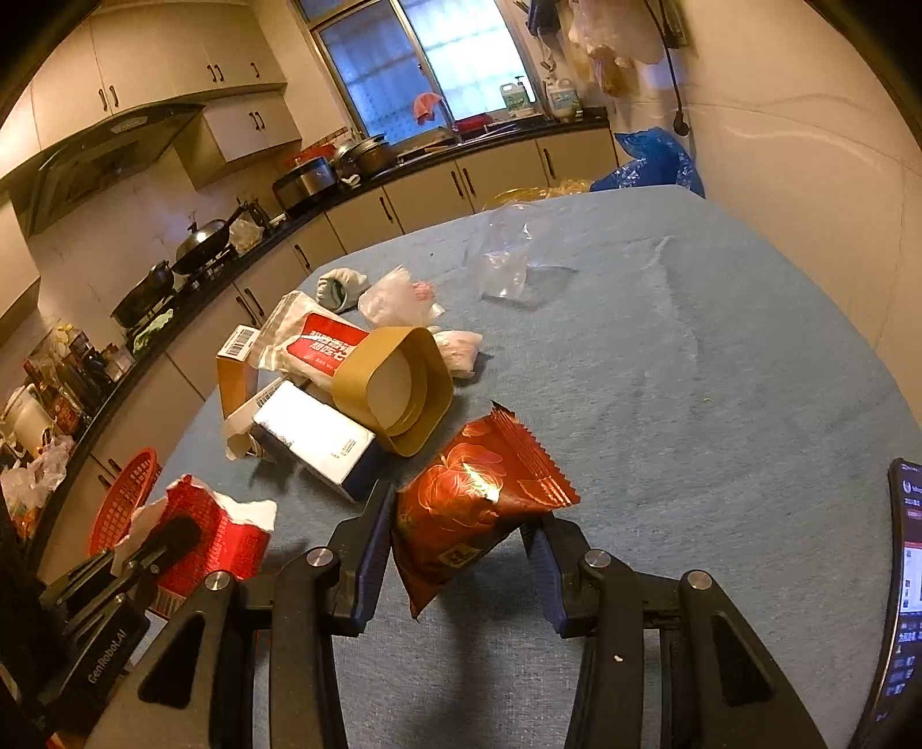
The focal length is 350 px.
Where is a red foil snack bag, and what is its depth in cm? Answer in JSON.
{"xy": [473, 507], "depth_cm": 9.3}
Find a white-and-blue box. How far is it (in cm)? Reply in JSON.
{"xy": [314, 441], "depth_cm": 18.3}
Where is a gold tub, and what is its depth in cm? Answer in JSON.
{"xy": [398, 389], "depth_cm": 21.2}
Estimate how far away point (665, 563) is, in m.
0.12
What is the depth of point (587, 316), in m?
0.25
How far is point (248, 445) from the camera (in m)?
0.24
